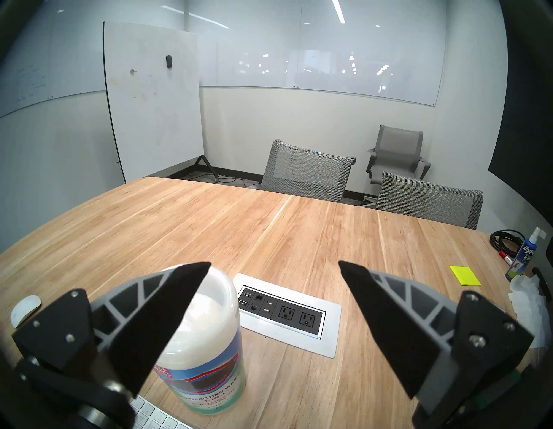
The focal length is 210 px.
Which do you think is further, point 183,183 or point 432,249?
point 183,183

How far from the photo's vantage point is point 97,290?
1.356 ft

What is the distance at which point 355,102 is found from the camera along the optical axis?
6.977 ft

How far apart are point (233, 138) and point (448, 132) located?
2412 millimetres

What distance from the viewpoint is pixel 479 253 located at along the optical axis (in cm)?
59.5

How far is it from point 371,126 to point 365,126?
0.064m

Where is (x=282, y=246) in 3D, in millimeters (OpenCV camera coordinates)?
(25, 104, 603)

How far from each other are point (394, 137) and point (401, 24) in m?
1.146

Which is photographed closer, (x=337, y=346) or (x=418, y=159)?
(x=337, y=346)

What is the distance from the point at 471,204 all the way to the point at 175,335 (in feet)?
3.606

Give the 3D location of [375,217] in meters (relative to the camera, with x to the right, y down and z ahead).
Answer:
(0.390, 0.029, 0.780)

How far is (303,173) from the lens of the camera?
1.007 m

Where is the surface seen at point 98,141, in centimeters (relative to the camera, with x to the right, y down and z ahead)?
(-166.4, -64.8, 175.3)

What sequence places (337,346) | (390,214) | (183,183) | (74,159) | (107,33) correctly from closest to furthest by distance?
(337,346)
(390,214)
(183,183)
(107,33)
(74,159)

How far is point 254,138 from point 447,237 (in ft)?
8.049

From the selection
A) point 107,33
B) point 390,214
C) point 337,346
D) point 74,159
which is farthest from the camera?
point 74,159

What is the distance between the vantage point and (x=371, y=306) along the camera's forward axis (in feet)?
0.269

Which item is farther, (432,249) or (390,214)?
(390,214)

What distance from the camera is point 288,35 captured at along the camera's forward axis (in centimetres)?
204.4

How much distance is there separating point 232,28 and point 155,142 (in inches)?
63.81

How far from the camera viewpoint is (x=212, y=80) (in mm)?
2548

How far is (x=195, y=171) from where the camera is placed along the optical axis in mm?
3149

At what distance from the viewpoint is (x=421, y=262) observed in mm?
562
